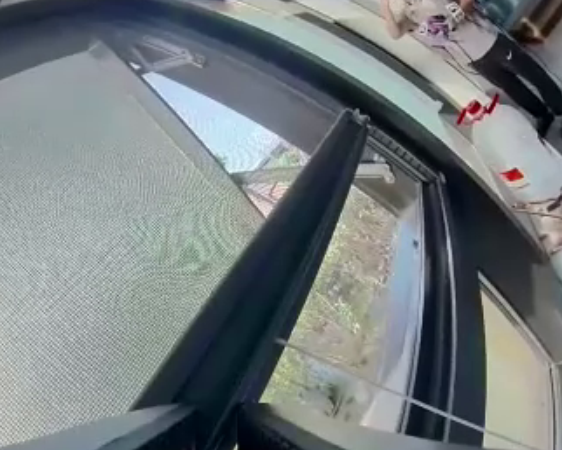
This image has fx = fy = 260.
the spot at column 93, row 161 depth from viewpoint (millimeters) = 404
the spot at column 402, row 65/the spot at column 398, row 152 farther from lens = spot at column 402, row 65
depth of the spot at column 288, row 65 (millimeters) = 438
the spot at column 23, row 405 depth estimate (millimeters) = 187
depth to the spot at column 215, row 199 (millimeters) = 582
